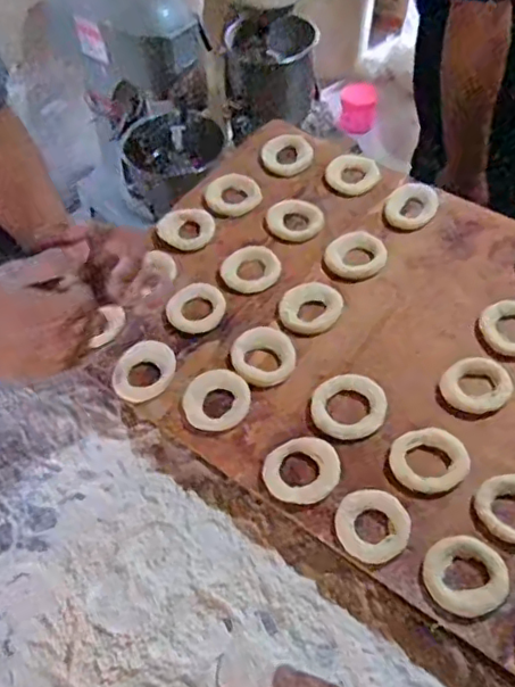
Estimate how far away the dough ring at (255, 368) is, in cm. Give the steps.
Opposite edges: (229, 357), (296, 357)
Actual size ~ 6.6 cm
Size in the image = 296 - 229 = 67 px
Focal length ~ 650 px
Distance = focal length * actual size / size in the image = 650 * 6.6 / 67 = 64.0 cm
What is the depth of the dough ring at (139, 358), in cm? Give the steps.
Opposite edges: (112, 371), (175, 371)
Actual size ~ 6.1 cm
Size in the image = 175 - 112 = 63 px
Distance = focal length * actual size / size in the image = 650 * 6.1 / 63 = 62.9 cm
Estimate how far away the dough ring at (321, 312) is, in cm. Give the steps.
Opposite edges: (277, 308), (343, 308)
Actual size ~ 6.8 cm
Size in the image = 343 - 277 = 66 px
Distance = focal length * actual size / size in the image = 650 * 6.8 / 66 = 67.0 cm
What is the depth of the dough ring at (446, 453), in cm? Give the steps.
Opposite edges: (387, 461), (471, 461)
Actual size ~ 7.2 cm
Size in the image = 471 - 387 = 84 px
Distance = focal length * actual size / size in the image = 650 * 7.2 / 84 = 55.7 cm
